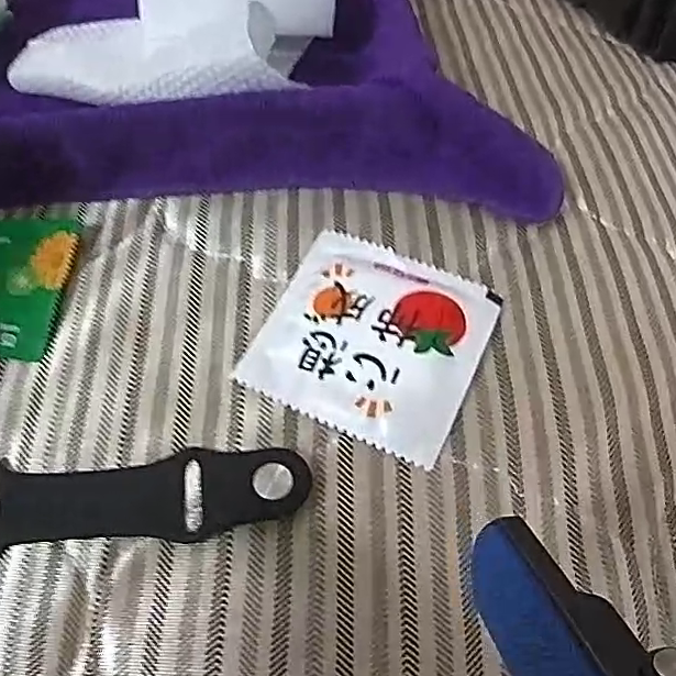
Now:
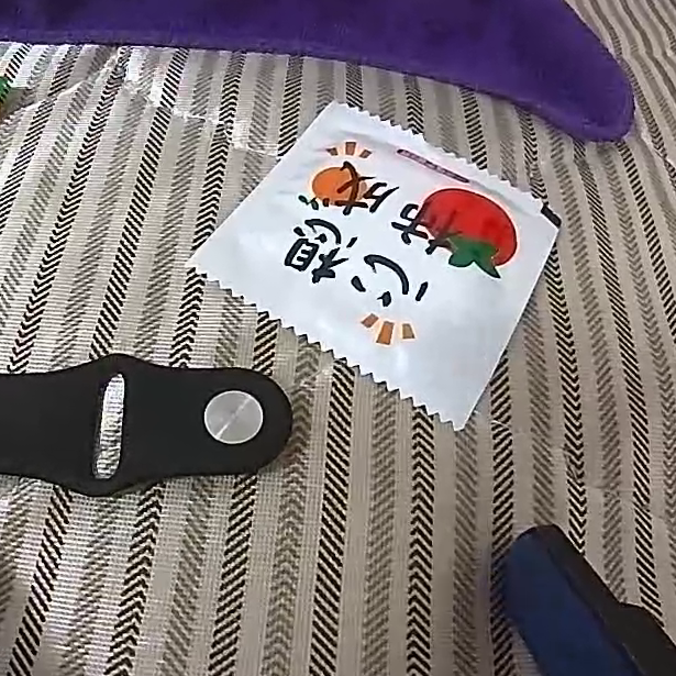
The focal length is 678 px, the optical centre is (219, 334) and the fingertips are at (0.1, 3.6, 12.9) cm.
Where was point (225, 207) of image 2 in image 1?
[253, 328]
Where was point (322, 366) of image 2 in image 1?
[330, 438]
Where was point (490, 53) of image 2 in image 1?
[443, 168]
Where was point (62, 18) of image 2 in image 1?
[110, 180]
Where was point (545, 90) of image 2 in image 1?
[490, 190]
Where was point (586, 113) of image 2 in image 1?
[524, 203]
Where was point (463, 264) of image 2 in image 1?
[424, 350]
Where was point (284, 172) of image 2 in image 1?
[292, 295]
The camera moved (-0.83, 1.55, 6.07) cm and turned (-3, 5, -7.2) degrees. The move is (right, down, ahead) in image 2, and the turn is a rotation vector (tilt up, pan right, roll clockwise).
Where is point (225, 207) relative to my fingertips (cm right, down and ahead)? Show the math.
Match in image 1: (253, 328)
Lens distortion: small
Corrected for the turn = (253, 328) rotated by (3, -5, 7.2) degrees = (197, 293)
Shift in y = 293 − 207 = 86 px
Pixels from centre = 293 − 334 = -41 px
Depth = (focal length × move down − pixels from centre × move ahead) ÷ shift = (678 × 1.55 − (-41) × 6.07) ÷ 86 = (1050.9 − (-248.87)) ÷ 86 = 1299.77 ÷ 86 = 15.1 cm
Right of the camera = (x − centre x) × depth ÷ focal length = (225 − 219) × 15.1 ÷ 678 = 0.1 cm
Down from the camera = (y − centre y) × depth ÷ focal length = (207 − 334) × 15.1 ÷ 678 = -2.8 cm
From the fingertips = (right, down, depth) − fingertips = (0.1, -2.8, 15.1) − (0.1, 3.6, 12.9) = (0.0, -6.4, 2.2) cm
Is that point where the fingertips would close? no
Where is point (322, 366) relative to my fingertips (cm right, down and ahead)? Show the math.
Match in image 1: (330, 438)
Lens distortion: small
Corrected for the turn = (330, 438) rotated by (3, -5, 7.2) degrees = (258, 410)
Shift in x = 258 − 322 = -64 px
Pixels from centre = 258 − 219 = 39 px
Depth = (focal length × move right − pixels from centre × move ahead) ÷ shift = (678 × (-0.83) − 39 × 6.07) ÷ (-64) = (-562.74 − 236.73) ÷ (-64) = -799.47 ÷ (-64) = 12.5 cm
Right of the camera = (x − centre x) × depth ÷ focal length = (322 − 219) × 12.5 ÷ 678 = 1.9 cm
Down from the camera = (y − centre y) × depth ÷ focal length = (366 − 334) × 12.5 ÷ 678 = 0.6 cm
From the fingertips = (right, down, depth) − fingertips = (1.9, 0.6, 12.5) − (0.1, 3.6, 12.9) = (1.8, -3.0, -0.4) cm
Is that point where the fingertips would close? no
